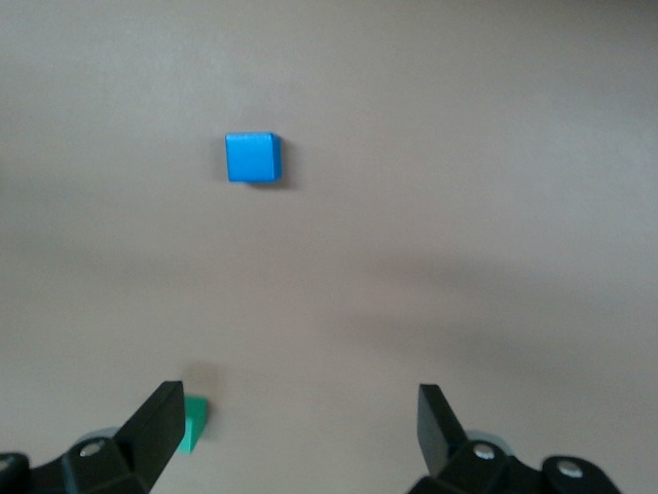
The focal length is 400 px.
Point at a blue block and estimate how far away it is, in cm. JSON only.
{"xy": [254, 151], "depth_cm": 41.4}
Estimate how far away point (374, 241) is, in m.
0.476
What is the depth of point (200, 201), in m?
0.472
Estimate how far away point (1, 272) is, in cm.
49.9
